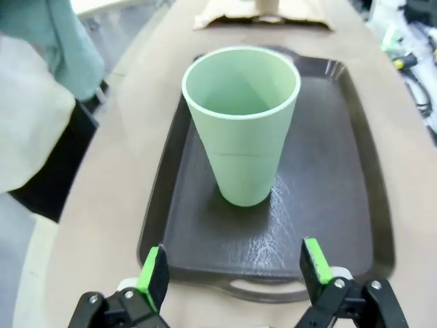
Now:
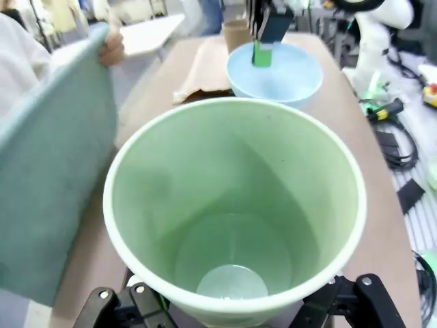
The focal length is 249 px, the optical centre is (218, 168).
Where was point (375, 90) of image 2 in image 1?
[389, 43]
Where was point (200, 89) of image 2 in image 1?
[224, 15]
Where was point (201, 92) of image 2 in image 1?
[224, 18]
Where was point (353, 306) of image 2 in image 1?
on the gripper
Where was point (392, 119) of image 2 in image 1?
[406, 71]
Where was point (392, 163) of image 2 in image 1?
hidden
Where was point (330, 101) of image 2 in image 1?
[353, 38]
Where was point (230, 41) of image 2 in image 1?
out of view
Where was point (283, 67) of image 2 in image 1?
out of view
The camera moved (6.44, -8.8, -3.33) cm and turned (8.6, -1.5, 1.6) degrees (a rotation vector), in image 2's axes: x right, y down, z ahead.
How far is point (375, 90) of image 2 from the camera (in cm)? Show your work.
In image 1: (389, 43)
Lens distortion: too large to triangulate
Estimated depth ≈ 77.4 cm
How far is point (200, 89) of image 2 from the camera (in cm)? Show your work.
In image 1: (224, 15)
Lens distortion: too large to triangulate
Estimated depth ≈ 61.7 cm
